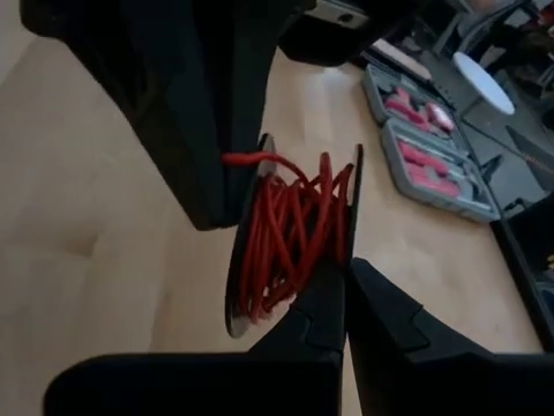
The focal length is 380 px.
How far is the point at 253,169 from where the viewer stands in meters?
0.112

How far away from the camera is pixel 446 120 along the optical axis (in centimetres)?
64.5

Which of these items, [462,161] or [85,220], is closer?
[85,220]

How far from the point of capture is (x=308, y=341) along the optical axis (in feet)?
0.196

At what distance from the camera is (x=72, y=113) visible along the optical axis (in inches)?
11.58

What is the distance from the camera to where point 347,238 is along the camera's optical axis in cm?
10.9

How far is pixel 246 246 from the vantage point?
11.2 cm

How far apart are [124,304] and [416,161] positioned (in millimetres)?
418

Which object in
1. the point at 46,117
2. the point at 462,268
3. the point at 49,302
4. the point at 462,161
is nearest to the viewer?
the point at 49,302

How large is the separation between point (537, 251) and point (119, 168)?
1.069 meters

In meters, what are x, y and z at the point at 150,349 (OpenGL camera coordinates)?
(-0.075, -0.085, -0.230)

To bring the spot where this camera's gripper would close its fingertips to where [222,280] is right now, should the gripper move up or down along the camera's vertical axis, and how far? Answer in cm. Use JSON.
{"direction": "down", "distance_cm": 3.4}

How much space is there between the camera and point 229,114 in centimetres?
10.3

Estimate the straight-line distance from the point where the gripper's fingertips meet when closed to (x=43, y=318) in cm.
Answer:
18.4

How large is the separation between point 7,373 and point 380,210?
35.8 cm

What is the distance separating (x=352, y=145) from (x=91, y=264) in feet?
1.118

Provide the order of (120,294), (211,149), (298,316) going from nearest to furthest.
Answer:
(298,316) < (211,149) < (120,294)

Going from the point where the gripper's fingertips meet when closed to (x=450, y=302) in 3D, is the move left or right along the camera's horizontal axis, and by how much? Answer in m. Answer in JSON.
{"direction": "right", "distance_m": 0.176}

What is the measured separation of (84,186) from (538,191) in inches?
155.84

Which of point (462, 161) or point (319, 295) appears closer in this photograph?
point (319, 295)

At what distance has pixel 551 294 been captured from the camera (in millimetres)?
2038

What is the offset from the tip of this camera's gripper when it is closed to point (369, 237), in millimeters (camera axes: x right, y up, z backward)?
(80, -12, -288)

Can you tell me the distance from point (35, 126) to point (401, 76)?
0.577 meters

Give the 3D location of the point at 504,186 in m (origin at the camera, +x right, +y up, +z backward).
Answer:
(1.875, 0.176, -2.927)

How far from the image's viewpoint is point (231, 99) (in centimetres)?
10.2

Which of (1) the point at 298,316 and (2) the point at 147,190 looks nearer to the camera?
(1) the point at 298,316

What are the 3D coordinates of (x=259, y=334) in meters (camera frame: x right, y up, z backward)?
(-0.012, -0.091, -0.271)
